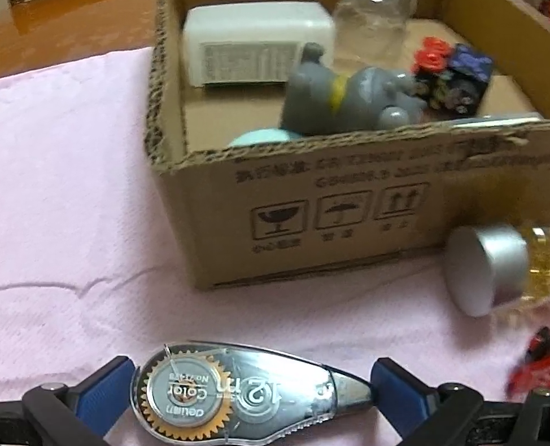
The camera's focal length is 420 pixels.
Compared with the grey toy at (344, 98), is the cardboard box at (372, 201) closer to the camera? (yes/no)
yes

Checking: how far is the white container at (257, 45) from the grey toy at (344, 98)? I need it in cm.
6.1 cm

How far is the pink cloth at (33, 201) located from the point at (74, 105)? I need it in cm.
9.0 cm

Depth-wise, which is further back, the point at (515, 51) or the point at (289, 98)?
the point at (515, 51)

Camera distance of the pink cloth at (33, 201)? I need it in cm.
20.8 cm

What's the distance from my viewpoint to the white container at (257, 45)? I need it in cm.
21.3 cm

